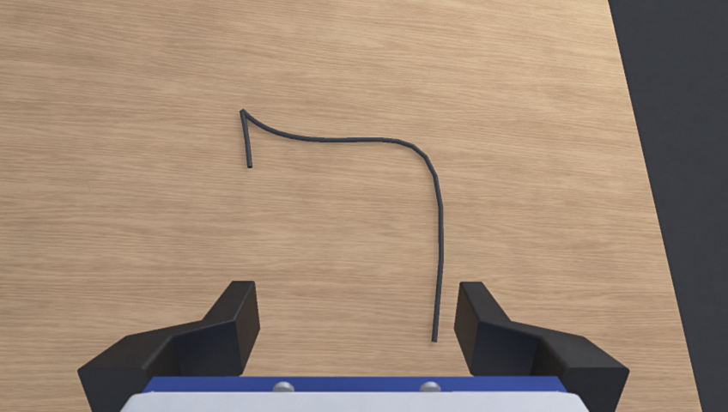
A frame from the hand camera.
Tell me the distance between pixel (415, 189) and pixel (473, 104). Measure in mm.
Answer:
132
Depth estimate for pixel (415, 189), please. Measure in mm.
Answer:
364
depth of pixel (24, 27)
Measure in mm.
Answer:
357
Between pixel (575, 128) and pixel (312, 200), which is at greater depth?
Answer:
pixel (575, 128)
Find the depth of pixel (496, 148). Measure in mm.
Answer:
392
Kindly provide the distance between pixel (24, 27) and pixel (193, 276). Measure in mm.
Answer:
320
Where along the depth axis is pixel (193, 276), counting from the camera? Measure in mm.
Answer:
311
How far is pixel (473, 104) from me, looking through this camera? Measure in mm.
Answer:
405
